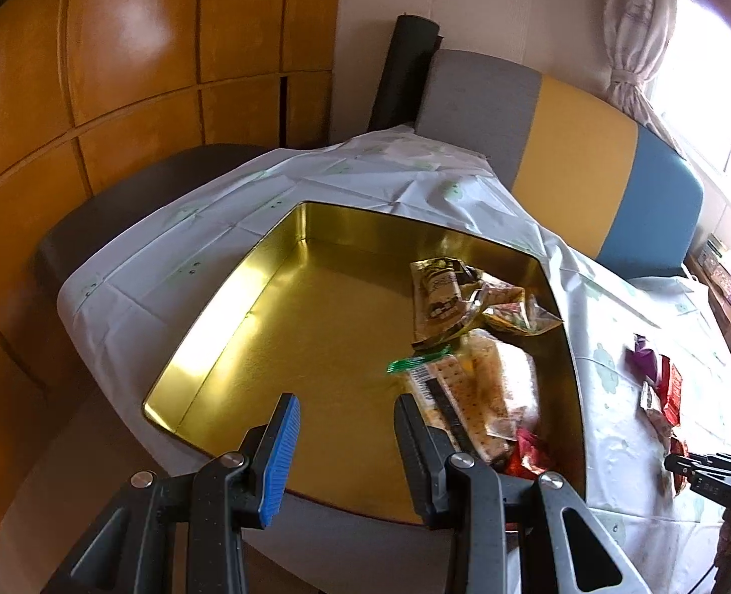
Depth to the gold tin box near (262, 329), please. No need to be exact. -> 0.25 metres.
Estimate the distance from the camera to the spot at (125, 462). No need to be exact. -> 0.17 metres.
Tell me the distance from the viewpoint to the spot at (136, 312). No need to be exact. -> 0.25 metres.
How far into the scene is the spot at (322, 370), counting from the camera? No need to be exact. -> 0.23 metres.
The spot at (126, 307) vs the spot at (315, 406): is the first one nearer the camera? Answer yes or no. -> No.
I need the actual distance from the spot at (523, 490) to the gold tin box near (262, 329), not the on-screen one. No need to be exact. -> 0.23 metres.
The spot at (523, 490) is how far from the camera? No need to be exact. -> 0.06 metres.
